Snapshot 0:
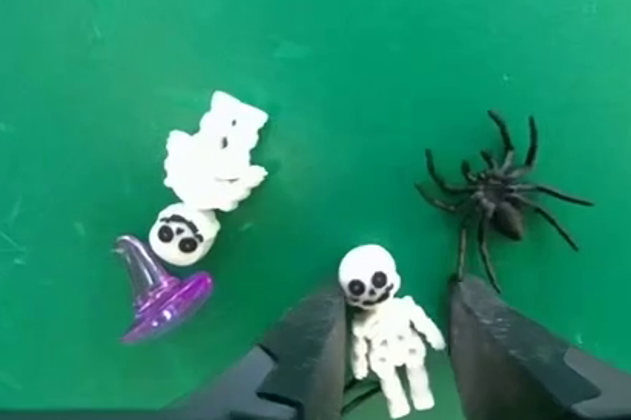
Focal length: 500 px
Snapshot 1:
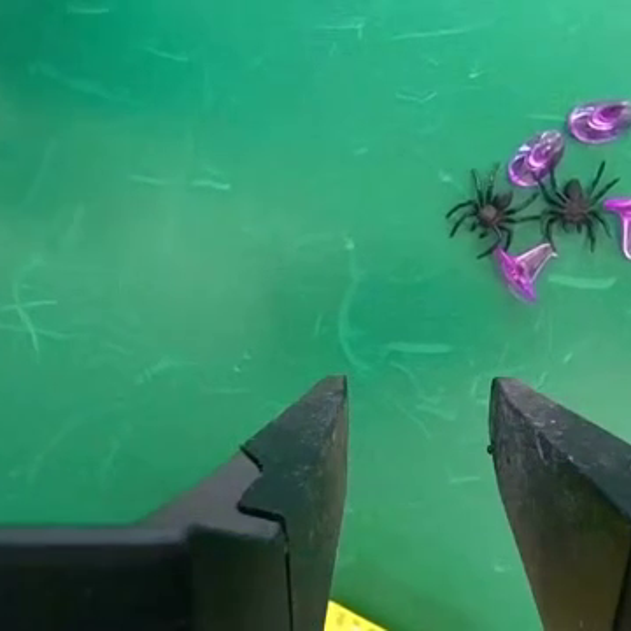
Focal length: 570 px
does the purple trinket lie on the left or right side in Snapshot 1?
Right.
